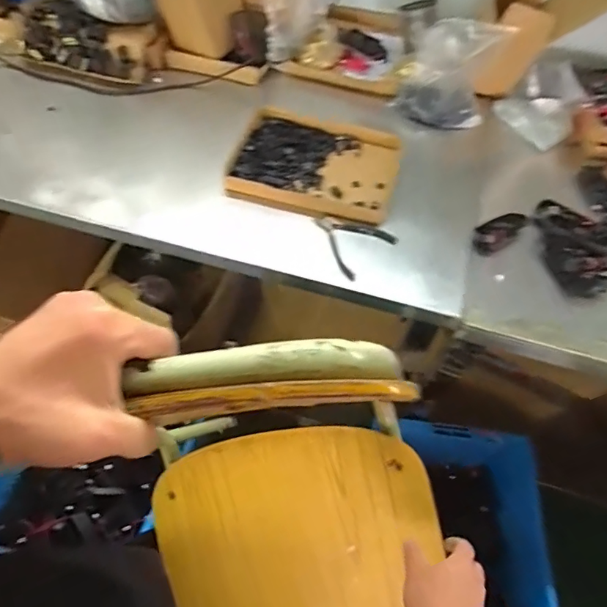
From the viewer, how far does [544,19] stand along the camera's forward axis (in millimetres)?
891

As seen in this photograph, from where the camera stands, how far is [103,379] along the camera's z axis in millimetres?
256

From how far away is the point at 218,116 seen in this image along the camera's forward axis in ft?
3.372

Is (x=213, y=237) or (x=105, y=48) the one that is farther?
(x=105, y=48)

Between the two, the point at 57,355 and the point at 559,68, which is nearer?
the point at 57,355

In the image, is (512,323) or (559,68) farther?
(559,68)

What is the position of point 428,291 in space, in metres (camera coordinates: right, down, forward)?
(0.214, -0.021, 0.815)

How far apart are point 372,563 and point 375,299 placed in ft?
1.301

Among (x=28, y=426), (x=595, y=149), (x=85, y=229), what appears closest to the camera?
(x=28, y=426)

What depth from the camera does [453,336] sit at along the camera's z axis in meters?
0.844

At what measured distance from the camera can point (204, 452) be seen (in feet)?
2.094

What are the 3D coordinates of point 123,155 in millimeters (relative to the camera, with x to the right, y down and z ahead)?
(-389, -320, 1032)

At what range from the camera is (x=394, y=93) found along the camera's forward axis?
105.4 centimetres

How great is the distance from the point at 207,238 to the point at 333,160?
0.299 metres

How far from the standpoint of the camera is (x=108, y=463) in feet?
3.749

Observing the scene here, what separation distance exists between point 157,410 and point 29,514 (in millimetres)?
1098

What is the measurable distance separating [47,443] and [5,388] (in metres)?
0.035

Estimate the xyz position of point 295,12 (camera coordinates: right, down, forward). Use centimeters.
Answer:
(-1.9, -64.4, 105.7)

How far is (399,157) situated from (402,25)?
38.9 centimetres

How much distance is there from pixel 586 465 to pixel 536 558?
645mm

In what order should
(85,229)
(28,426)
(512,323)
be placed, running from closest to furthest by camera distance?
(28,426)
(512,323)
(85,229)

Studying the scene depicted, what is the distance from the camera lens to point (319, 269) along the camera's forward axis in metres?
0.852

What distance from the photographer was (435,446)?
1193mm
